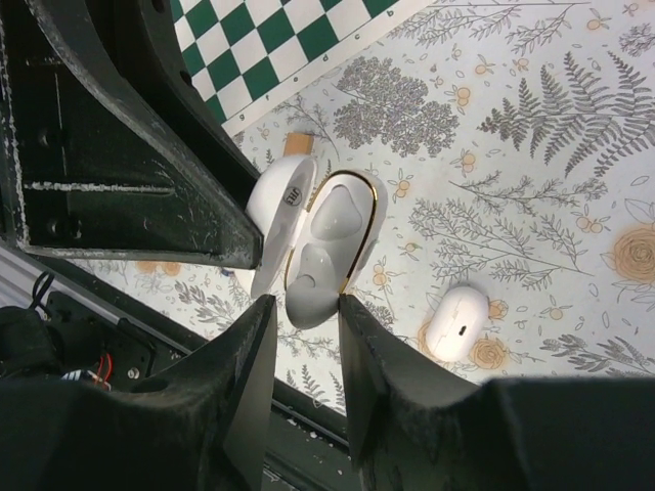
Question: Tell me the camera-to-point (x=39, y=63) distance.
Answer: 136 mm

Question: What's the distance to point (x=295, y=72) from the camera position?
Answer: 464 mm

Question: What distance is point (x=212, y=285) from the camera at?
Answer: 499 mm

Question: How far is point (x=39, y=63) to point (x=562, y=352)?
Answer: 393 mm

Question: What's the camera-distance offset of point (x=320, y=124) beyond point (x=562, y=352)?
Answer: 86 mm

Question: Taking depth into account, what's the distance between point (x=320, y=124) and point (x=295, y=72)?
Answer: 65 mm

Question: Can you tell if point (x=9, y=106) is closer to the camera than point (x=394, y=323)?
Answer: yes

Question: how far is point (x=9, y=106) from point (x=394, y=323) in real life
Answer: 349 mm

